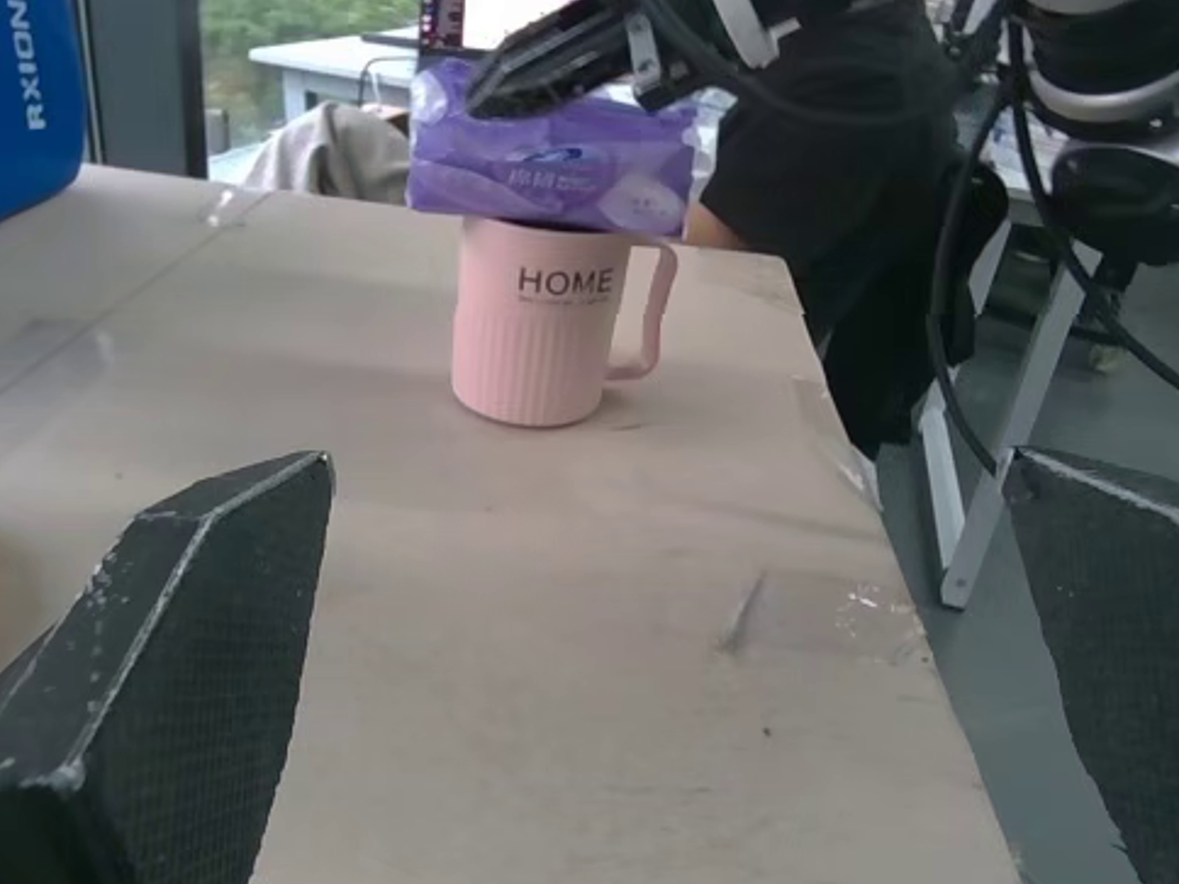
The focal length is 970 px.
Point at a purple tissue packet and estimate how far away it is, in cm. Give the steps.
Position in the image: (551, 157)
Edge pixels: (412, 132), (692, 167)
Apparent span = sqrt((692 - 412)**2 + (167 - 132)**2) = 282 px
Actual span ~ 11.0 cm
Depth = focal length * actual span / apparent span = 970 * 11.0 / 282 = 37.8 cm
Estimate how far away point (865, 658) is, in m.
0.33
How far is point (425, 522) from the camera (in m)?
0.37
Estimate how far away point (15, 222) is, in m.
0.59
